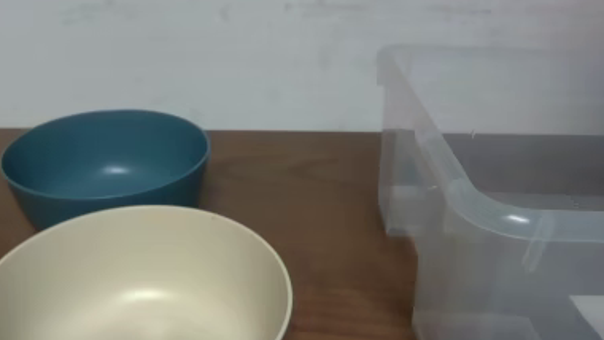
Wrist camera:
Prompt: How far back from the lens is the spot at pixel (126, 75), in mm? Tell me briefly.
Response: The spot at pixel (126, 75) sits 578 mm from the camera.

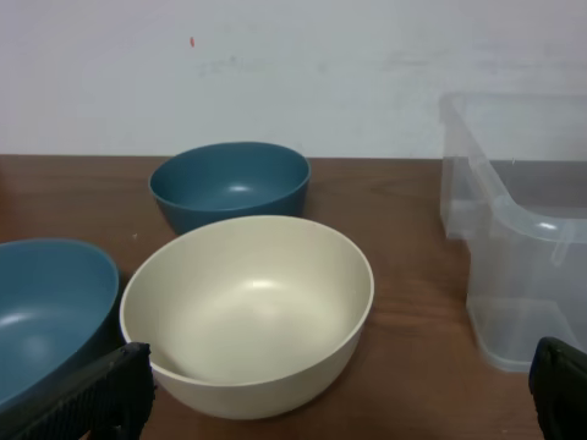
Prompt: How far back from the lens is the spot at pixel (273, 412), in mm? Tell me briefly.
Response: The spot at pixel (273, 412) sits 230 mm from the camera.

